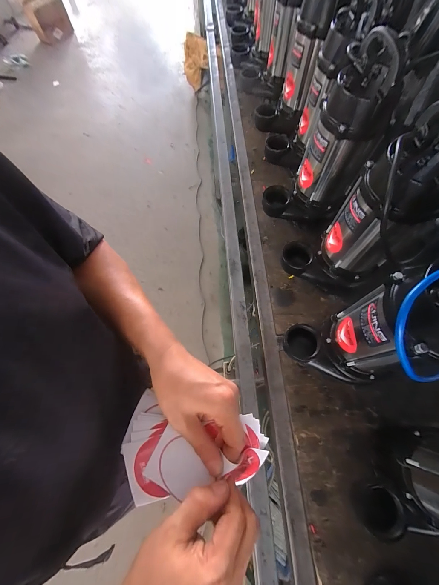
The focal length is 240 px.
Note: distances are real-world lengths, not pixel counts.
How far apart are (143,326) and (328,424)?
468 millimetres

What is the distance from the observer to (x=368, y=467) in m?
0.474

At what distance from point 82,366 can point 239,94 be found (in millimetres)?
1211

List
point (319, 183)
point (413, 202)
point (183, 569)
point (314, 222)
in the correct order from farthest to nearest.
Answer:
point (314, 222), point (319, 183), point (413, 202), point (183, 569)

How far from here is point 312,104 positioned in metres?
0.611

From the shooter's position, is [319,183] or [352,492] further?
[319,183]

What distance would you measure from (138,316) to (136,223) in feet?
6.215

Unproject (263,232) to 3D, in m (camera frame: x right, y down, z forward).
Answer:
(0.131, -0.181, 0.714)

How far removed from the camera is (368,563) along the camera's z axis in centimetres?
42.3

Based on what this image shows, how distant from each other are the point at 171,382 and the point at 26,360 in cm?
13.2

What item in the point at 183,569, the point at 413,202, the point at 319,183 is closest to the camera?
the point at 183,569

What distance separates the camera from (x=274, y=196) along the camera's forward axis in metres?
0.657

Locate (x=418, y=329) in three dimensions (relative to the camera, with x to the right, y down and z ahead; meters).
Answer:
(0.236, 0.044, 0.281)

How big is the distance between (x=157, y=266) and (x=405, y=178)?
1.680 meters

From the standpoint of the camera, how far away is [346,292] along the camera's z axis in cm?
56.9

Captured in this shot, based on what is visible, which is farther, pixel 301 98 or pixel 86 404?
pixel 301 98

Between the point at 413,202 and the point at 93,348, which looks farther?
the point at 413,202

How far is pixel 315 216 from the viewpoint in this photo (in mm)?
642

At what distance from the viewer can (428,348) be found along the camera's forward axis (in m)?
0.275

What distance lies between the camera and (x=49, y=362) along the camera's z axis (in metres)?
0.192

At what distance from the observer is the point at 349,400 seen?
0.551m

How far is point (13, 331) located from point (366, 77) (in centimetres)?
61.5

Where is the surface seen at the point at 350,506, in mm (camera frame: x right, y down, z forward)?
(251, 409, 453)
